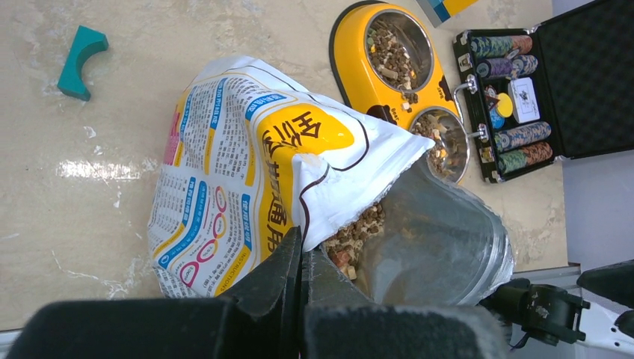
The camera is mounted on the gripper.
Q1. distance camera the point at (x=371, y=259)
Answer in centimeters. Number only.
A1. 31.5

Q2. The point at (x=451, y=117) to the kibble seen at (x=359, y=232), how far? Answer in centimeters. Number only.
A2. 33.1

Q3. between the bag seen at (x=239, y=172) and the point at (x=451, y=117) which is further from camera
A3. point at (x=451, y=117)

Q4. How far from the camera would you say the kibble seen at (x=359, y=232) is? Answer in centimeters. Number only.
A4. 32.5

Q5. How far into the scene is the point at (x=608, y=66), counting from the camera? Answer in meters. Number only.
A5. 0.629

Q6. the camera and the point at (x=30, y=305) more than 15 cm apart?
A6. yes

